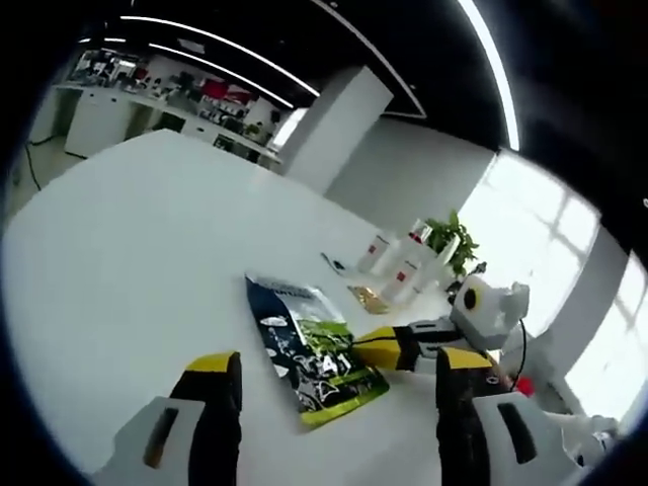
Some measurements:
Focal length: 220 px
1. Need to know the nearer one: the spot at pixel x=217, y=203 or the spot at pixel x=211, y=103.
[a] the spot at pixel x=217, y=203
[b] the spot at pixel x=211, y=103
a
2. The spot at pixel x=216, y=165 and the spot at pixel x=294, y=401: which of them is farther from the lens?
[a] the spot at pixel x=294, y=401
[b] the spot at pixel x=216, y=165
b
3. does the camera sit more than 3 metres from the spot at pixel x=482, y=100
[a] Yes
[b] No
b
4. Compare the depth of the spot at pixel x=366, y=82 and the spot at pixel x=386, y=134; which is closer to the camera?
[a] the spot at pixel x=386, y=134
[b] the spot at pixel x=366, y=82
b
